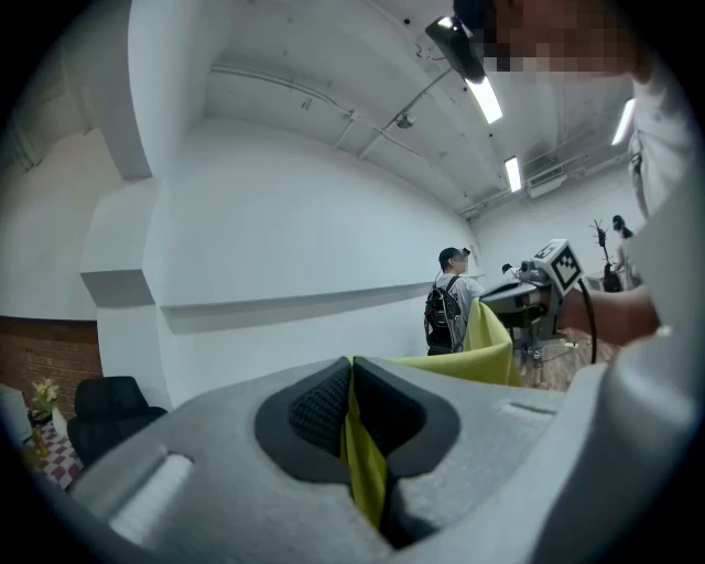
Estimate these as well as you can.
Query: Guess how far the backpack at pixel (447,312) is from the lens. No need to be exact. Tell me briefly.
Result: Estimated at 1.1 m.
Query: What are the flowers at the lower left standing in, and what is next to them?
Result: The flowers are in a white vase, next to a black chair.
Query: How far into the scene is the surface at (411,272), counting from the camera? No need to be exact. Tell me briefly.
Result: Somewhere near 1.7 m.
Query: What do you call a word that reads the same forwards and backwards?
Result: A palindrome
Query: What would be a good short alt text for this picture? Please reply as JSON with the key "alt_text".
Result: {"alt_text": "Wide-angle view of a gripper pinching yellow-green cloth in a white room, with people in the background"}
Query: Does the surface at (253,158) fall at a range of less than 0.4 m from the camera? True or false?
Result: False.
Query: What's the 3D distance the backpack at pixel (447,312) to the surface at (357,199)? No need to be exact. Answer in a sentence.
Result: I get 1.3 m.
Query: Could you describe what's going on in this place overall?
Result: A gripper holds a piece of yellow-green fabric in a big white room with exposed ceiling pipes and bright strip lights. Someone close by on the right holds another device that also has hold of the fabric. A few other people are further back, one of them wearing a backpack.
